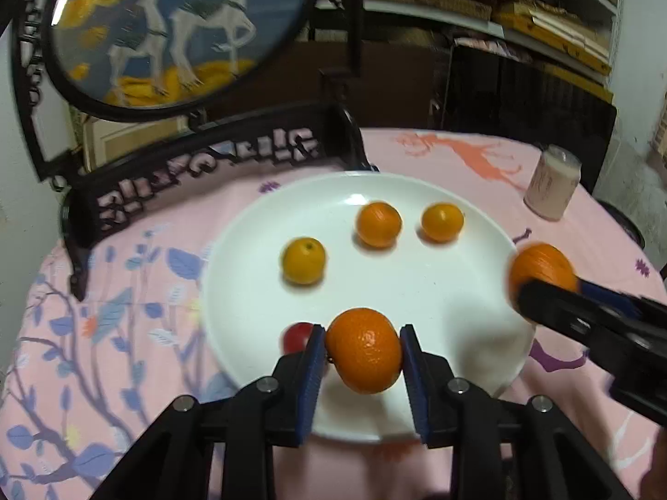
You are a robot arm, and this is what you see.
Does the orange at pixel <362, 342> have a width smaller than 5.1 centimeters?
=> Yes.
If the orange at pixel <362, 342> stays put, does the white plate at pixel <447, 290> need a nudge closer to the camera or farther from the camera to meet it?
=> closer
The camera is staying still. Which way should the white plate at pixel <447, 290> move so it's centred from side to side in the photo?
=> left
